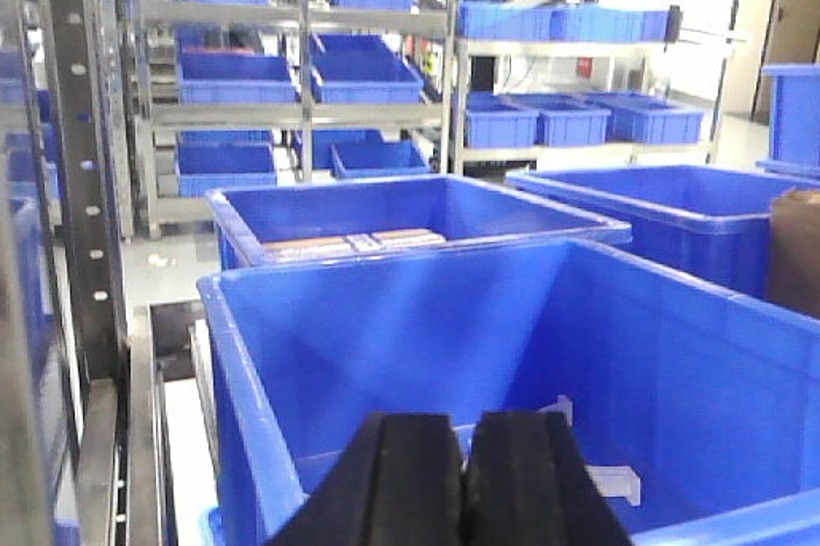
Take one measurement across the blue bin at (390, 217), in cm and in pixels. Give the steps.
Physical size ≈ 34.7 cm
Endpoints: (218, 229), (563, 206)
Size in pixels = √((563 − 218)² + (229 − 206)²) = 346 px
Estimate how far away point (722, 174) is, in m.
1.14
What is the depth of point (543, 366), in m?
0.67
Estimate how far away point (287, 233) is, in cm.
102.4
